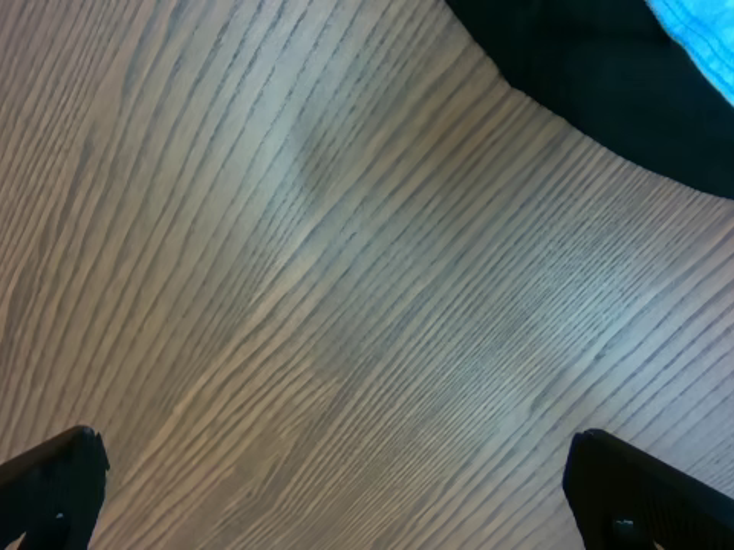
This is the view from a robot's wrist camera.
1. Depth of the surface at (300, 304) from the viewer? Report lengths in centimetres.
Roughly 28.0 cm.
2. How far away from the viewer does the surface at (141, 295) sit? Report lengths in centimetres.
28.1 cm from the camera.
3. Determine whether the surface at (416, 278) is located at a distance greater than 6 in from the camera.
Yes
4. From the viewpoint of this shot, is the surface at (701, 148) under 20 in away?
Yes
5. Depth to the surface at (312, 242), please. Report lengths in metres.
Roughly 0.267 m.
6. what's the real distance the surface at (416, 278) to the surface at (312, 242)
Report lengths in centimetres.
~6.0 cm
